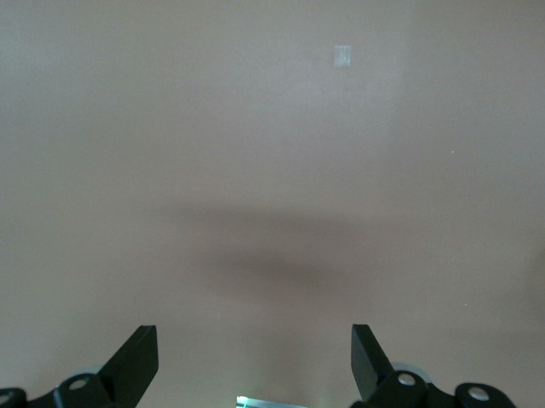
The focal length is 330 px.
<question>What depth does the camera see pixel column 481, row 351 at (centimeters)? Answer in a sentence.</question>
<answer>From where the picture was taken, pixel column 481, row 351 is about 59.3 cm away.</answer>
<question>Find the depth of pixel column 292, row 382. (in centimeters) Answer in a sentence.</question>
<answer>Along the camera's viewing axis, pixel column 292, row 382 is 62.8 cm out.</answer>
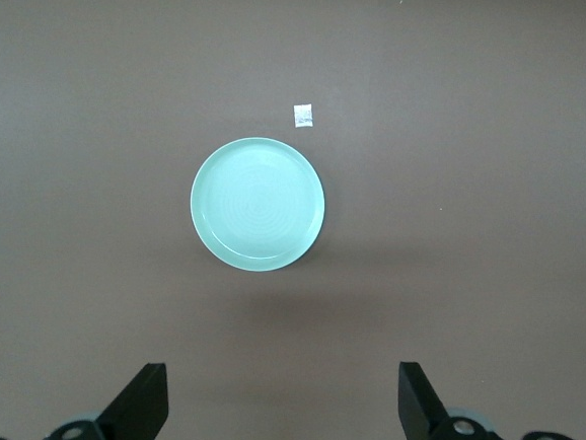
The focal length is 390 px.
<question>What depth does the camera see pixel column 479, row 205 at (centimeters)? Answer in a sentence.</question>
<answer>From where the picture was taken, pixel column 479, row 205 is about 53.8 cm away.</answer>
<question>Find the depth of pixel column 14, row 274. (in centimeters) Answer in a sentence.</question>
<answer>Along the camera's viewing axis, pixel column 14, row 274 is 59.2 cm out.</answer>
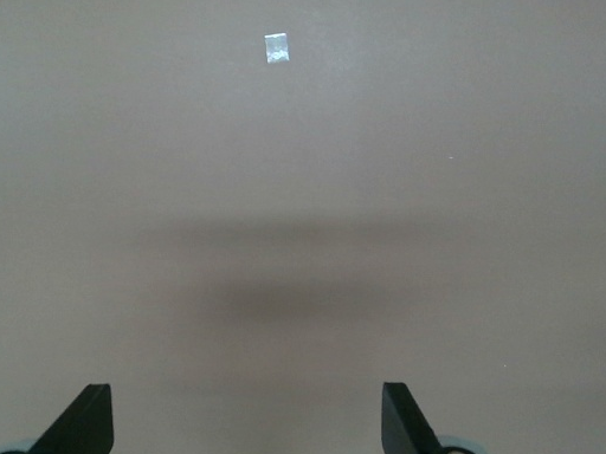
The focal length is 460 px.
<question>What depth does the camera see pixel column 92, row 185 at (centimeters)? Answer in a sentence.</question>
<answer>From where the picture was taken, pixel column 92, row 185 is about 53.2 cm away.</answer>
<question>Find the depth of pixel column 447, row 154. (in centimeters) Answer in a sentence.</question>
<answer>Along the camera's viewing axis, pixel column 447, row 154 is 52.6 cm out.</answer>
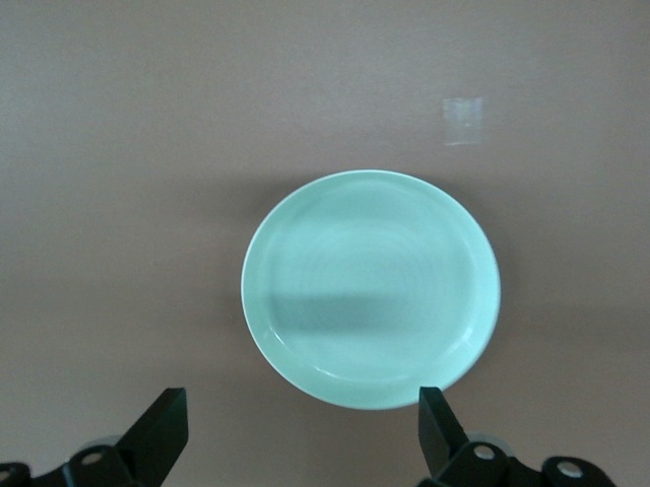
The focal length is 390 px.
<question>What depth does the camera see pixel column 603, row 70 at (centimeters)? Answer in a sentence.</question>
<answer>From where the picture was taken, pixel column 603, row 70 is about 24.8 cm away.</answer>
<question>Find the depth of pixel column 475, row 107. (in centimeters) Answer in a sentence.</question>
<answer>Along the camera's viewing axis, pixel column 475, row 107 is 26.0 cm out.</answer>
